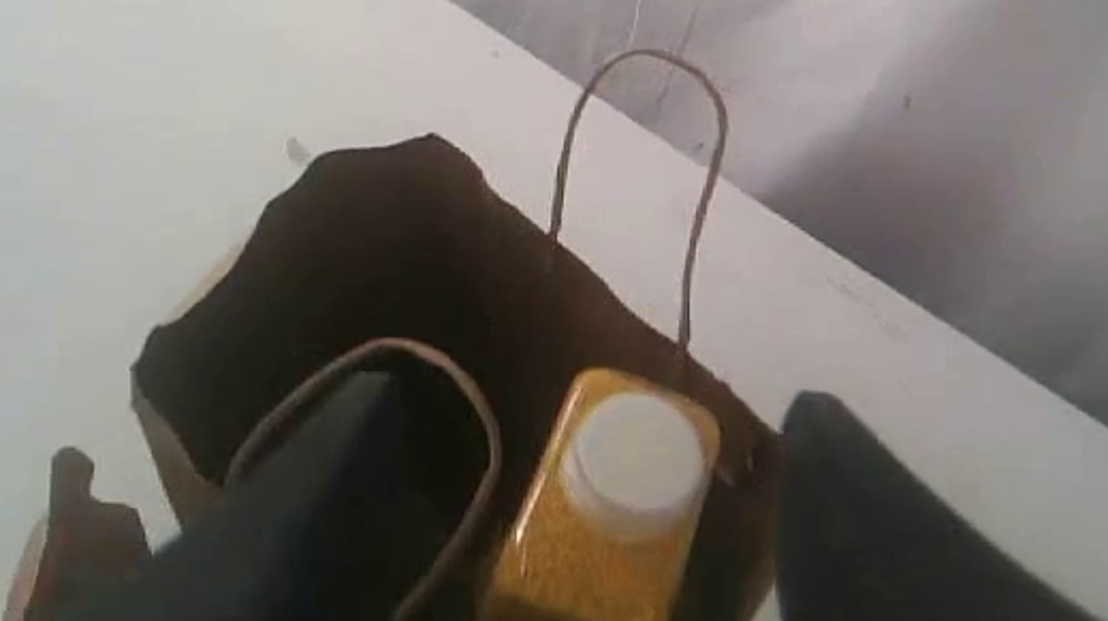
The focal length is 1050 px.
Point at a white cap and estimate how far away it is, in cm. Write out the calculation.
Pixel: (635, 474)
Opposite edges: (585, 516), (685, 417)
Size in the image = √((685 - 585)² + (516 - 417)²) = 141 px
Physical size ≈ 4.3 cm
Distance = focal length × physical size / size in the image = 1050 × 4.3 / 141 = 32.0 cm
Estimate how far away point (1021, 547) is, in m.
0.65
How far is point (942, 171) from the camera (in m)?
0.81
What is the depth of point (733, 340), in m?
0.73
